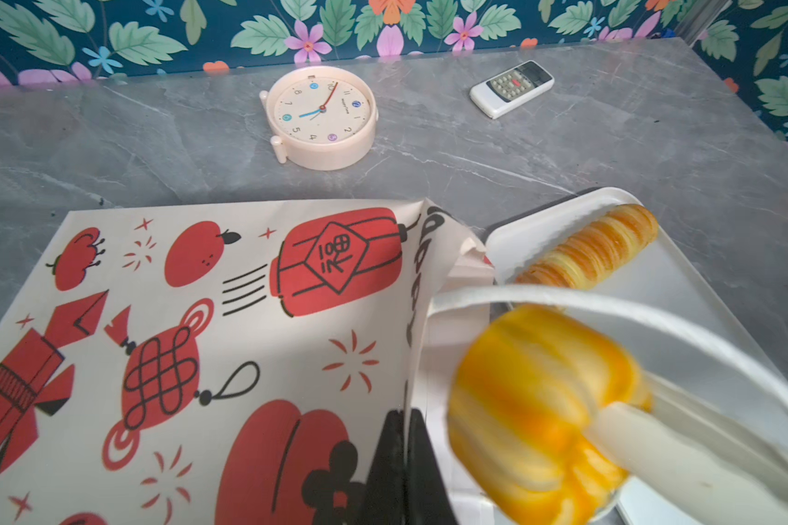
A crop window is centered on the clock. To re-center it on the white remote, which way should it slide, left or right?
Answer: Right.
Does nudging the white remote toward the left edge of the picture mean closing in on the clock sideways?
Answer: Yes.
